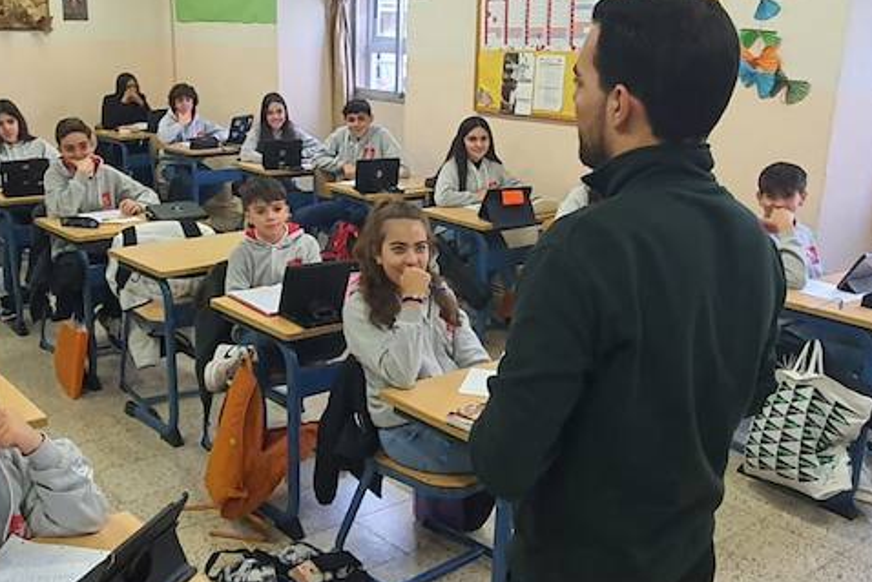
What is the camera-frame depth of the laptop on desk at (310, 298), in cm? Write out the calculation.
Edge pixels: (279, 294), (346, 294)
True size parallel to the image plane: about 21.3 cm
Apparent size = 346 - 279 = 67 px
Focal length: about 960 px
Depth = focal length * true size / apparent size = 960 * 21.3 / 67 = 305.2 cm
